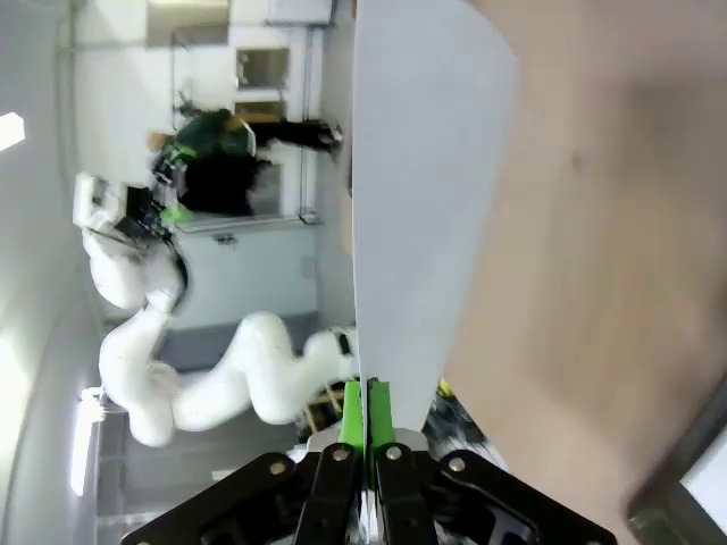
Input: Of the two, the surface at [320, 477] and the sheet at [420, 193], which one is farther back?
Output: The sheet at [420, 193]
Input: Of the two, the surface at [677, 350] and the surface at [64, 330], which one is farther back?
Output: The surface at [64, 330]
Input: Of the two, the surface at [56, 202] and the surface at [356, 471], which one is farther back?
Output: The surface at [56, 202]
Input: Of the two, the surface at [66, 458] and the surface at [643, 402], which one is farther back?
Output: The surface at [66, 458]
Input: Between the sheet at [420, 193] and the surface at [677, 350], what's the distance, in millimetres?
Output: 254 millimetres
